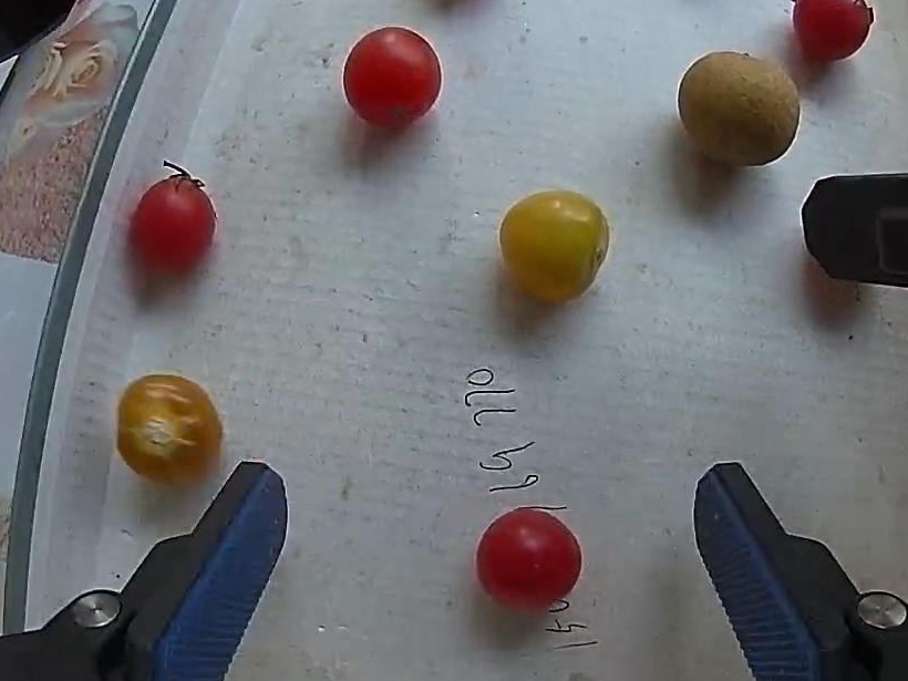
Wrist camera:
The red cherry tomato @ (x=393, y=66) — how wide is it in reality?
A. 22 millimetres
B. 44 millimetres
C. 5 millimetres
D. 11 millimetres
A
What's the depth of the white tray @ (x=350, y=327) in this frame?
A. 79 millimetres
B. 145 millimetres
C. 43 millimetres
B
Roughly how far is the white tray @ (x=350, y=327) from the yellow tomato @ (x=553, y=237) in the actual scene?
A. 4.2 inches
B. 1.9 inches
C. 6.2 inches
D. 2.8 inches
B
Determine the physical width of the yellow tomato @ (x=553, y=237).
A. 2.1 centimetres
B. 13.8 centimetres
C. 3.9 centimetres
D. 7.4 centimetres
A
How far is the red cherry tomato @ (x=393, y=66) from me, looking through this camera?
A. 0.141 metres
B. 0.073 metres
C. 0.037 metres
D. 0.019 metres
A
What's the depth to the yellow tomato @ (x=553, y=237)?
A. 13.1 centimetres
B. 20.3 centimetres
A
